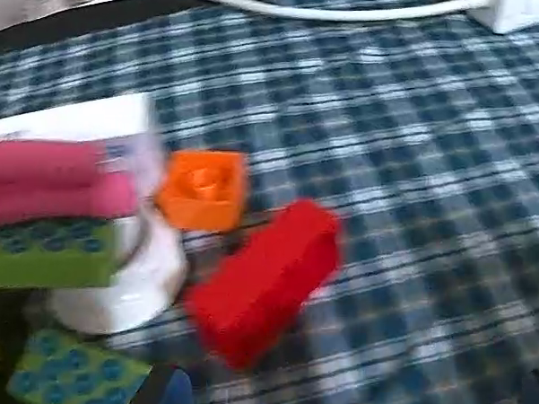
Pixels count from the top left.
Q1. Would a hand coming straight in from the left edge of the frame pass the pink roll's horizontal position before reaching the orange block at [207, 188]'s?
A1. yes

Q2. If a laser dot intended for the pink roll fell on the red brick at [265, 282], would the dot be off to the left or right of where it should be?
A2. right

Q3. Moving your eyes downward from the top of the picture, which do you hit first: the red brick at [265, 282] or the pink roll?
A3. the pink roll

